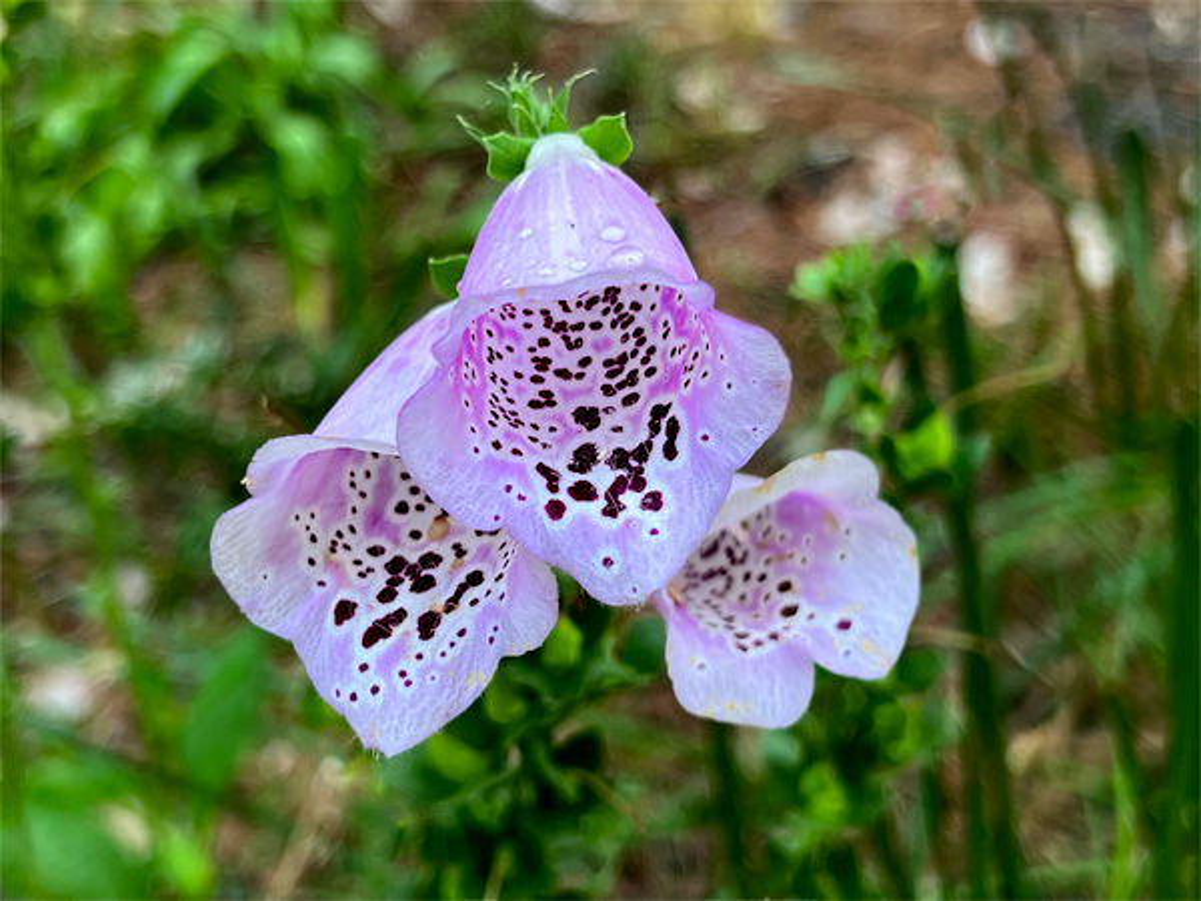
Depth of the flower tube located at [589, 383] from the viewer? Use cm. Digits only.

17.2

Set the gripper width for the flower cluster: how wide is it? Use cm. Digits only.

5.8

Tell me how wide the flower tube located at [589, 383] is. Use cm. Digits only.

3.3

